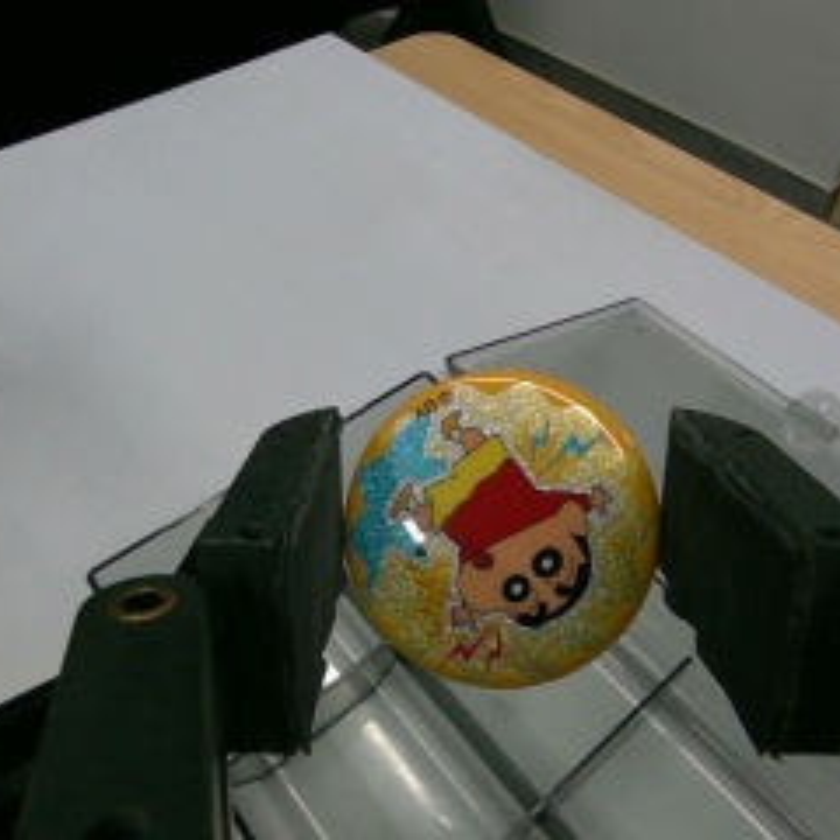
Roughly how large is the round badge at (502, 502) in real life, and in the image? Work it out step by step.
True size ≈ 3.8 cm
Endpoints: (502, 372), (502, 684)
Size in pixels = 684 - 372 = 312 px
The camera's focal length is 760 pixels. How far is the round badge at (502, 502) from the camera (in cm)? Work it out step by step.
Depth = focal length * true size / size in pixels = 760 * 3.8 / 312 = 9.3 cm
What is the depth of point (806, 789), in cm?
20.6
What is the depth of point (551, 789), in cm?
21.2
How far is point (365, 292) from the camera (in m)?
0.349
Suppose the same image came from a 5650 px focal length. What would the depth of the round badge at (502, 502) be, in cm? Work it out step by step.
Depth = focal length * true size / size in pixels = 5650 * 3.8 / 312 = 68.8 cm
